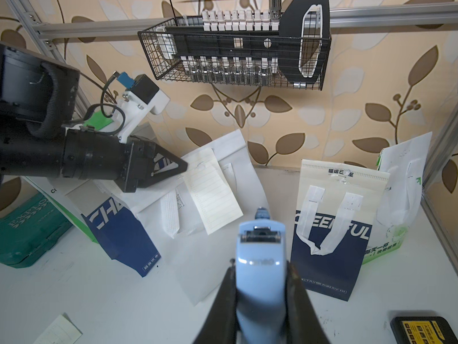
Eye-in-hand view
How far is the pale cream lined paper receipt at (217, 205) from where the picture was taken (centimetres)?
34.1 cm, roughly.

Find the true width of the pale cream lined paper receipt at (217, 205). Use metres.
Somewhere near 0.066 m.

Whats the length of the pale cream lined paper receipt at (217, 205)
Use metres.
around 0.131 m

